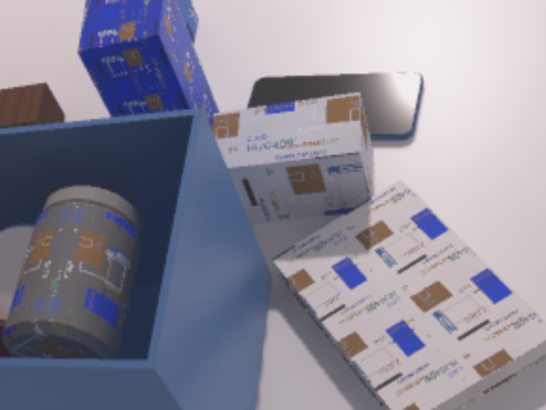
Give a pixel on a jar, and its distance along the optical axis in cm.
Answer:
(76, 278), 62.5 cm

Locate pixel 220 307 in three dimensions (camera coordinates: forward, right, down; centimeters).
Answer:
(69.6, -3.7, 7.2)

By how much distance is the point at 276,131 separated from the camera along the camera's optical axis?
838 mm

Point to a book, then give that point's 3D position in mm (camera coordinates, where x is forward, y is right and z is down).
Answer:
(412, 308), at (774, 103, 80)

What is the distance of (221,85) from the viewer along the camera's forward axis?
1.00m

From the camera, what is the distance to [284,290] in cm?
84.0

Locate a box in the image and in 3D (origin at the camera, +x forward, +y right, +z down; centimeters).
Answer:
(299, 157), at (81.6, 2.0, -3.8)

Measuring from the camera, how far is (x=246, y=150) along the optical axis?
0.83 m

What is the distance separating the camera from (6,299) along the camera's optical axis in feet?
2.33

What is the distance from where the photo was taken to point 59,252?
0.64 metres

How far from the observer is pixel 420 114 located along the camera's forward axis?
921mm

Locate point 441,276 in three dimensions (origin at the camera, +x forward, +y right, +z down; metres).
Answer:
(0.786, 0.125, 0.056)

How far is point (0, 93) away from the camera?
3.252 ft
